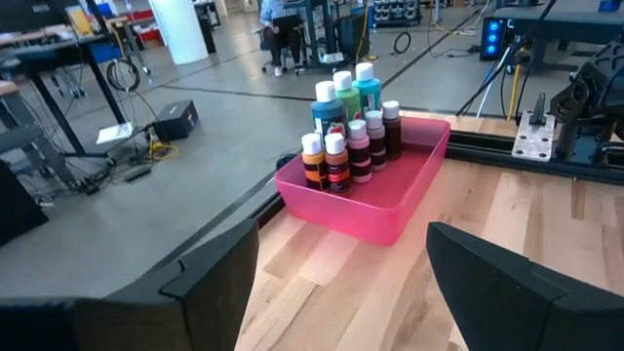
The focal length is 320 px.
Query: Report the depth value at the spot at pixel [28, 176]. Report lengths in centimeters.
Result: I'd say 256.0 cm.
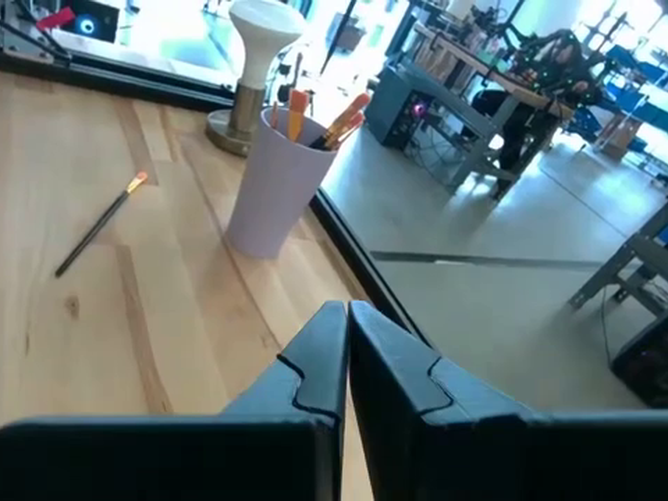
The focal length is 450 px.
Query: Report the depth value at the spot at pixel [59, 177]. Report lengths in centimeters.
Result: I'd say 40.7 cm.
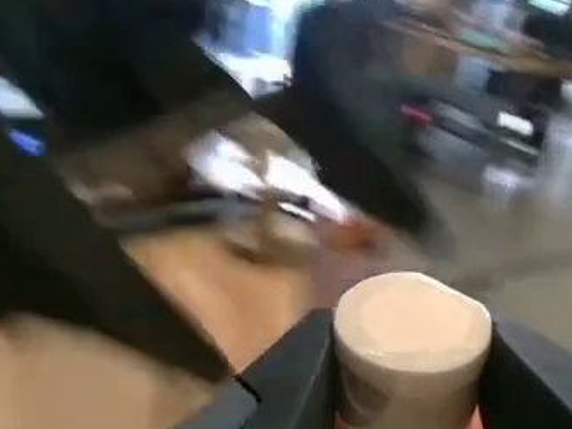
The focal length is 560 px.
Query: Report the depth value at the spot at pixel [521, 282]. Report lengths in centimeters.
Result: I'd say 246.9 cm.
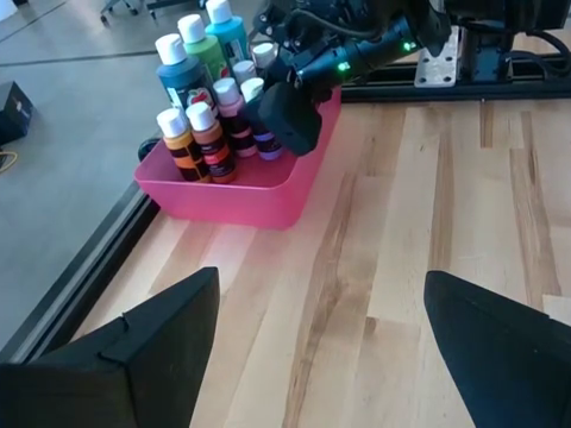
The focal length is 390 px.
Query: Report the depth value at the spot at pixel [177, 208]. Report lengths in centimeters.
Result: I'd say 43.6 cm.
